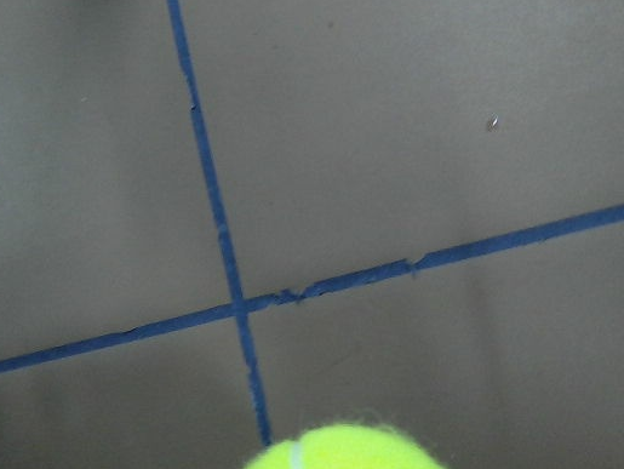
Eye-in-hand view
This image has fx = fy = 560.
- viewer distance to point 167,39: 45 cm
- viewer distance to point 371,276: 38 cm
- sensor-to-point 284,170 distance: 41 cm
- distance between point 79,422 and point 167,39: 31 cm
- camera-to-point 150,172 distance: 44 cm
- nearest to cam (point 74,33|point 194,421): Point 194,421
